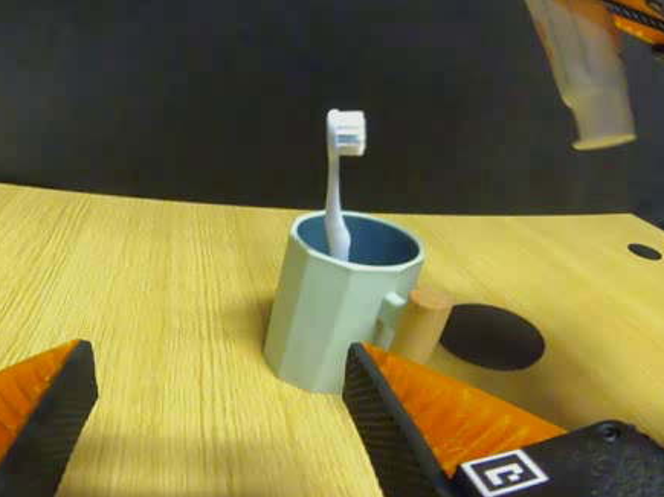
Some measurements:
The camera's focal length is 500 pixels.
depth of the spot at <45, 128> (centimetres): 44
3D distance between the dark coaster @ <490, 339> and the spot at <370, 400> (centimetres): 27
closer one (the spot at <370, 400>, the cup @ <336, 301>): spot at <370, 400>
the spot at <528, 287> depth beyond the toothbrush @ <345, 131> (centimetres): 25
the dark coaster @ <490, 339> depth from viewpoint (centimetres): 38
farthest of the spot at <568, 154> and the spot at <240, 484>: spot at <568, 154>
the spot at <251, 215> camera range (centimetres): 52
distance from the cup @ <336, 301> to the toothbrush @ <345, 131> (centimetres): 11
